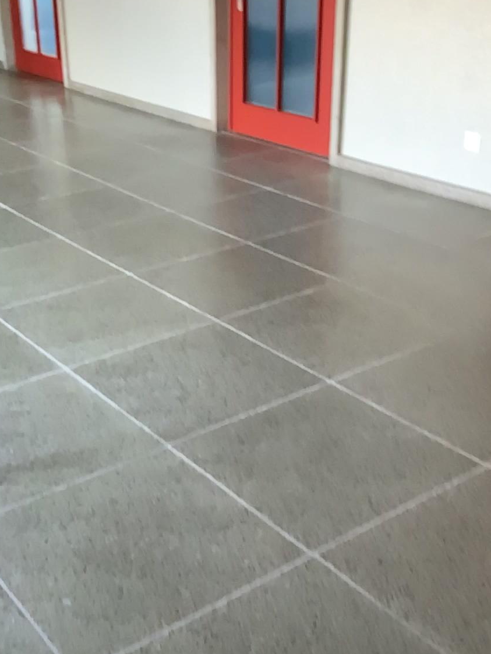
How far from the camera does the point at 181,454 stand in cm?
288

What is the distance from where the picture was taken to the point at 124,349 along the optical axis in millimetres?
3536

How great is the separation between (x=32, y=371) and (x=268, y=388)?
2.82 ft

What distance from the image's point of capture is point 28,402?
3.16 metres

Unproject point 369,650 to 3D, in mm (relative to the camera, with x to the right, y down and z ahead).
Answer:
(277, 727, 2123)

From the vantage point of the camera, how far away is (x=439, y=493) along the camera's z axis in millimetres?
2690

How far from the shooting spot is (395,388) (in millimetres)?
3260

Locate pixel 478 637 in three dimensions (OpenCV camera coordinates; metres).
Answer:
(0.53, 0.71, 2.17)

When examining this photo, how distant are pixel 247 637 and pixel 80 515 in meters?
0.66

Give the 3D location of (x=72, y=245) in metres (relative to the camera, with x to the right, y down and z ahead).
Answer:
(-0.86, -0.41, 4.63)

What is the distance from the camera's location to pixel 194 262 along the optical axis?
440 centimetres

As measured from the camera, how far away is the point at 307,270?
4.29 meters

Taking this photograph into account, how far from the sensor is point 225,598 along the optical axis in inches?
89.5

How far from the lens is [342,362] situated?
3.44 metres
